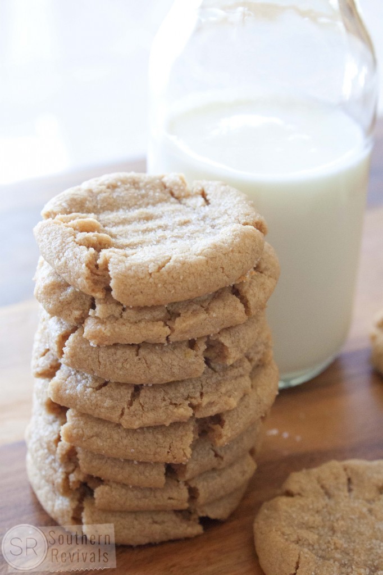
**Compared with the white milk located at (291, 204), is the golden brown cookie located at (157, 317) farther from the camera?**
no

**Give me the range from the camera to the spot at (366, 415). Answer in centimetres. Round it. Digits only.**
40

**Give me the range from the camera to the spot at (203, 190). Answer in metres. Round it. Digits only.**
0.35

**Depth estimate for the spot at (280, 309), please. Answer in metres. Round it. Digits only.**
0.39

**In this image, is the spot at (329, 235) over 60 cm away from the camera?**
no

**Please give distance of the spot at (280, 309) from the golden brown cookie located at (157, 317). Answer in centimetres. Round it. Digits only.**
9

